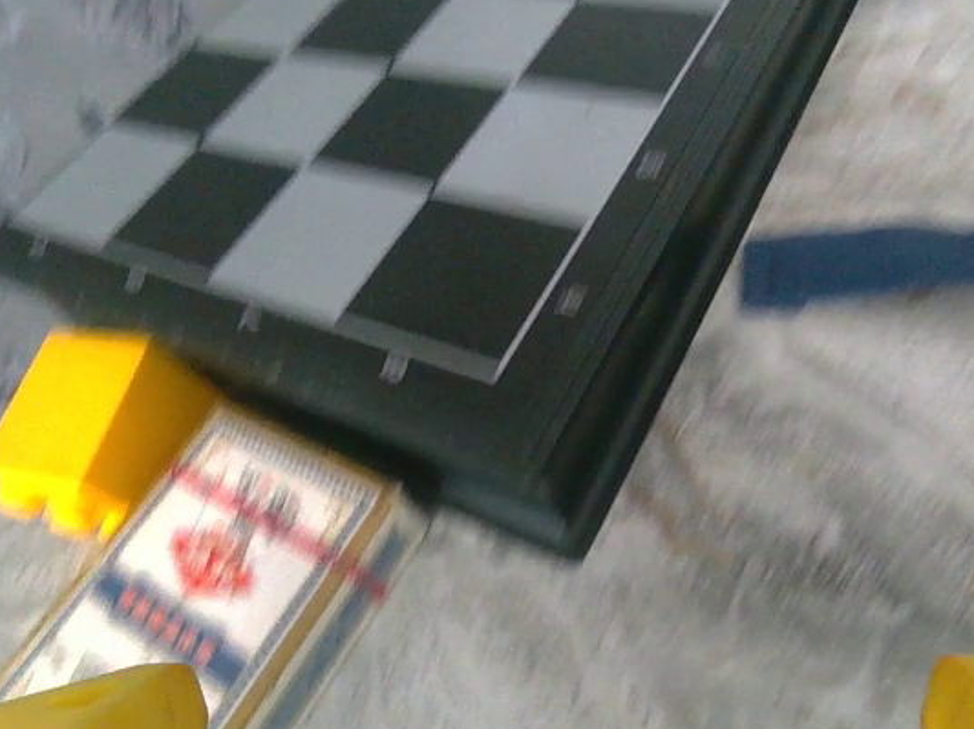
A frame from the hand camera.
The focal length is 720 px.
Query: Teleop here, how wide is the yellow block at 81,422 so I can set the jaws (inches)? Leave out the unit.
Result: 1.6
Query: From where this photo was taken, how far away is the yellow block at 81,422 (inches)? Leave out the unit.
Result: 6.4
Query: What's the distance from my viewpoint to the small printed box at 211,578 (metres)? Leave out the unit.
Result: 0.152
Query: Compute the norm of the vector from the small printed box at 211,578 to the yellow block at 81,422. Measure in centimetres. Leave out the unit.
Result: 4.9
